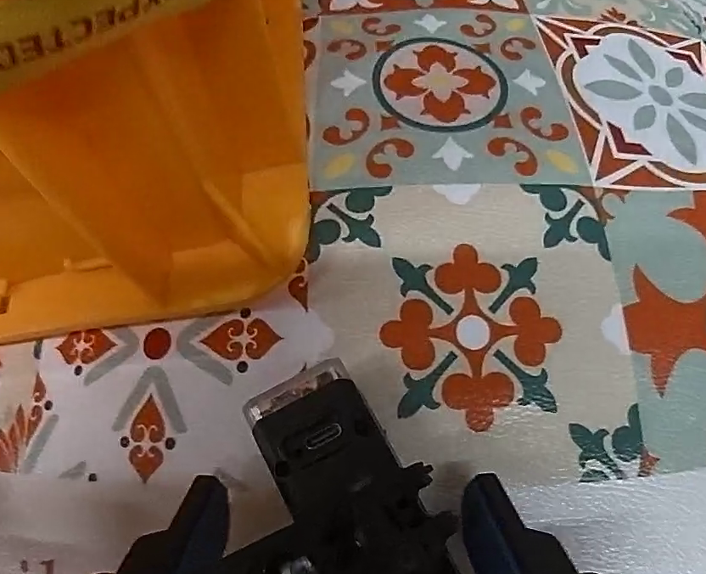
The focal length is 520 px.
When the patterned tile-print mat near column 675, row 192 and point column 30, row 495 are compared by distance to the camera, the closer is point column 30, row 495.
Measured in 3D, the distance from the patterned tile-print mat near column 675, row 192 to point column 320, row 53 is 14.5 centimeters.
The direct distance between point column 30, row 495 and point column 553, row 397 works out to 15.8 centimeters.
Between point column 553, row 397 and point column 424, row 120, the one closer to the camera is point column 553, row 397.
The distance from the camera to point column 320, row 53 minus the distance to point column 600, row 178 comes out to 3.8 centimeters.
Measured in 3D, the distance from point column 424, row 120 to point column 446, row 447 is 11.1 centimeters.
The z-distance from the camera to point column 446, row 447 is 12.8 centimeters.
From the lens, point column 174, row 194 is about 11.8 centimeters away.
